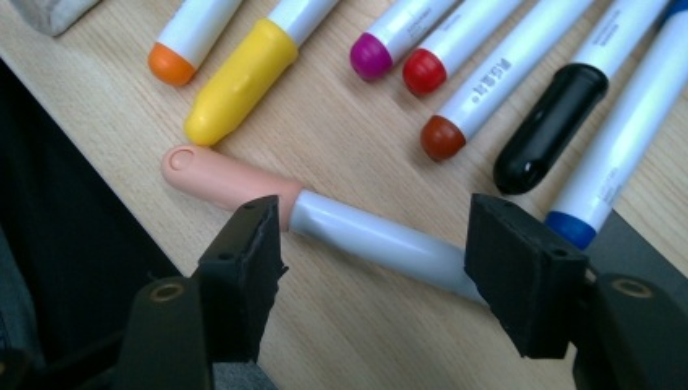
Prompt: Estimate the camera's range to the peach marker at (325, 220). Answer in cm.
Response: 11.7

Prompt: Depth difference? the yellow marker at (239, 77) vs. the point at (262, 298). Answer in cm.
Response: 4.2

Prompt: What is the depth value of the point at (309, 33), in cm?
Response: 12.6

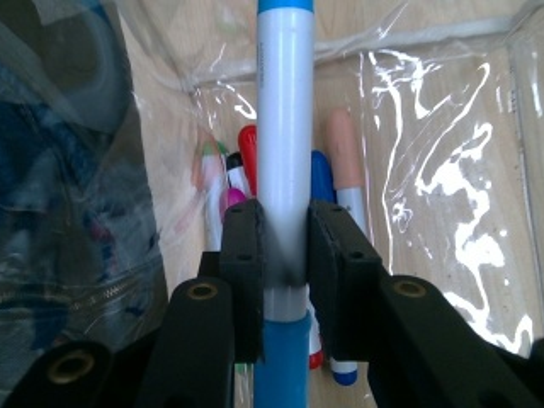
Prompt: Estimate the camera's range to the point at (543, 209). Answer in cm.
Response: 22.8

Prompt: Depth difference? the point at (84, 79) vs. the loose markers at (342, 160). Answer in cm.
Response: 6.1

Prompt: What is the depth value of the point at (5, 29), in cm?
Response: 27.8

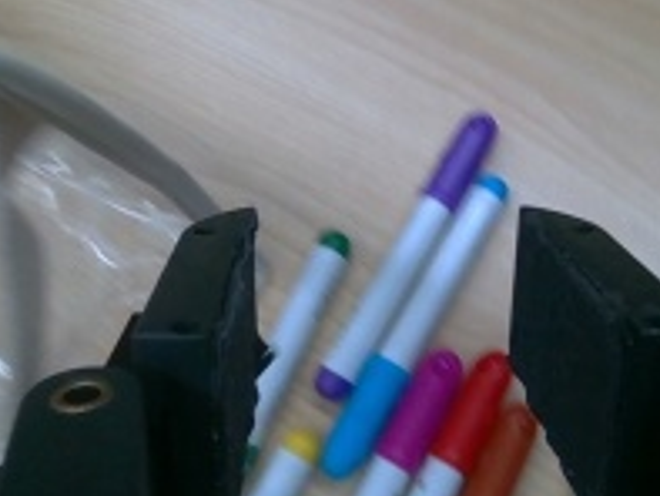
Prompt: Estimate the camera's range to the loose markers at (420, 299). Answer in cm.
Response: 28.7

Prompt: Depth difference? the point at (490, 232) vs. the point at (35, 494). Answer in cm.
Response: 24.9

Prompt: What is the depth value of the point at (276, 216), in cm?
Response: 31.5

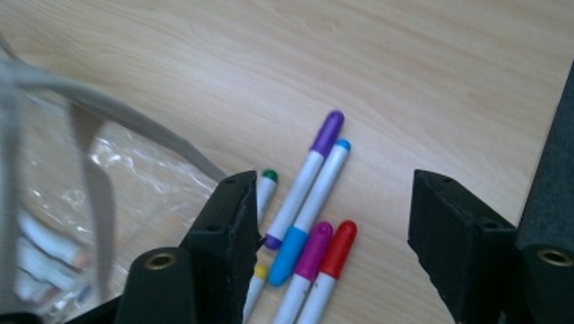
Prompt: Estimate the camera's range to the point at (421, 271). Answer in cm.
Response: 26.7

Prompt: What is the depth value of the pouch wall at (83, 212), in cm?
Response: 30.4

